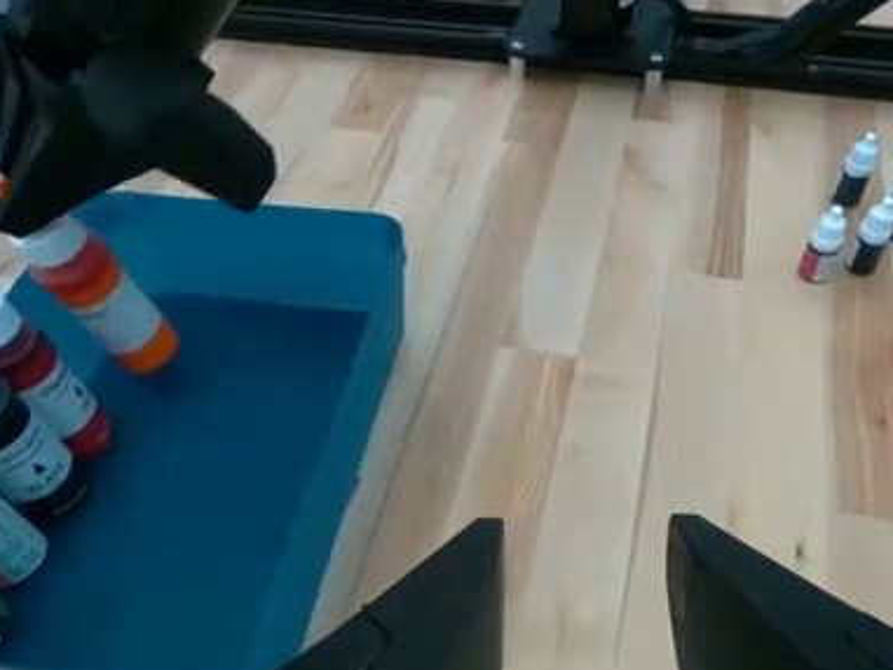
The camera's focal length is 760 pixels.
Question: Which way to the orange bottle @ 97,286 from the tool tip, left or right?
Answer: left

